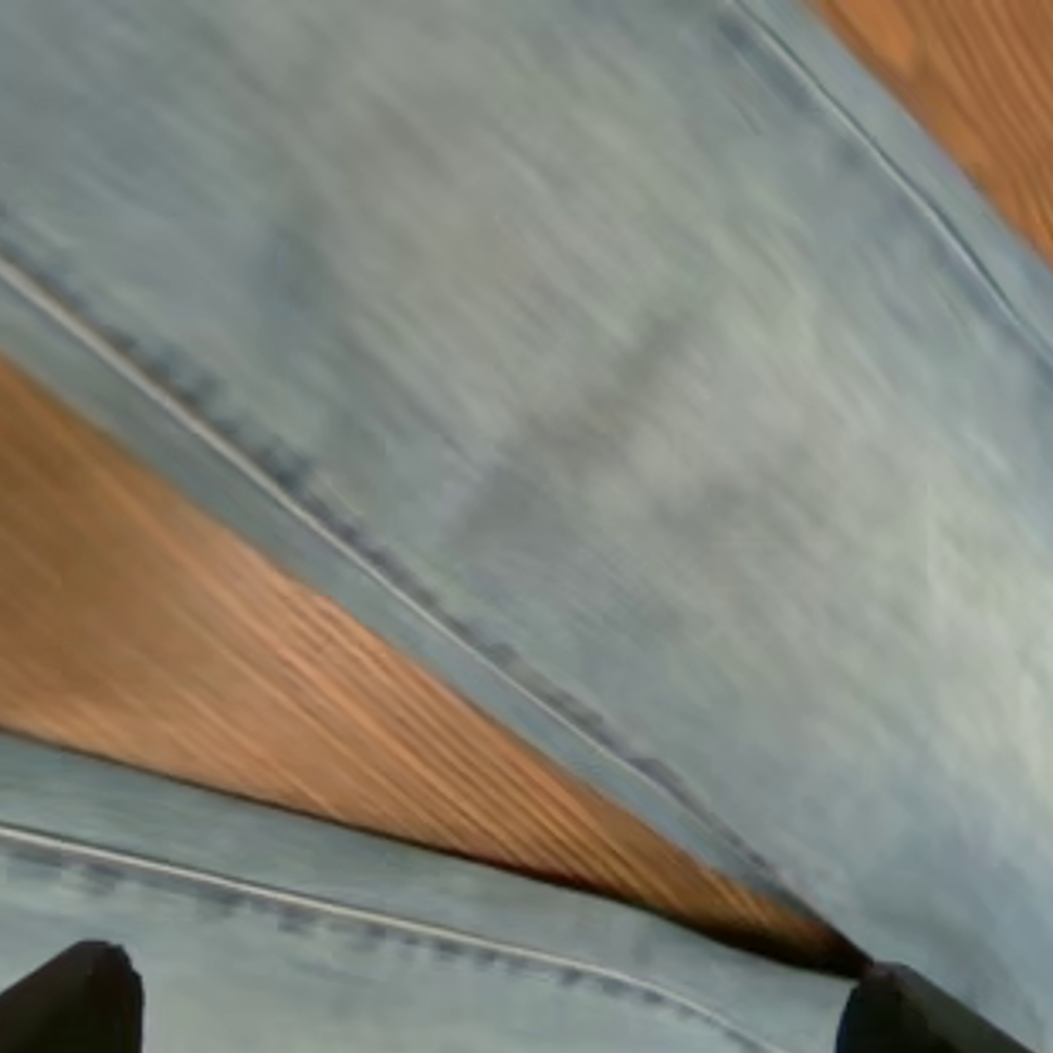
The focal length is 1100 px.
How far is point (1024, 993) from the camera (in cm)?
38.5
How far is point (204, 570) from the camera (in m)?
0.240
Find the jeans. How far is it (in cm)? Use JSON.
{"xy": [529, 286], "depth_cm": 25.4}
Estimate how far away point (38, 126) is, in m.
0.208
